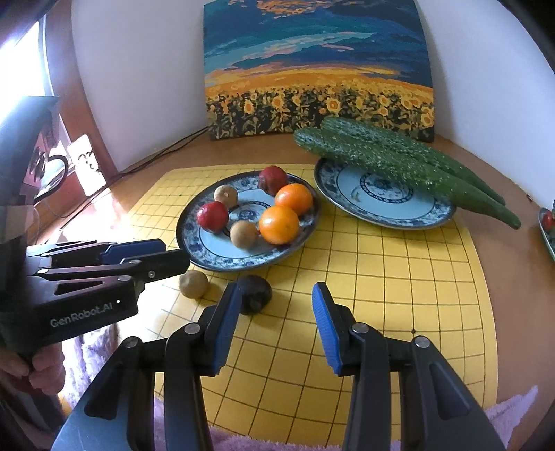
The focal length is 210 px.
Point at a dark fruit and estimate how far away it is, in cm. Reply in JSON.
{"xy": [212, 217], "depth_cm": 19.0}
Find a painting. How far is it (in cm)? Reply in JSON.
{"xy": [284, 65], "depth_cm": 32.6}
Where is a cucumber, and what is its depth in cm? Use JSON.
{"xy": [401, 169], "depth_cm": 18.0}
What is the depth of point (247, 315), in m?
0.147
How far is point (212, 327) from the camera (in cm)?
7.8
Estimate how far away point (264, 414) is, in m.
0.095
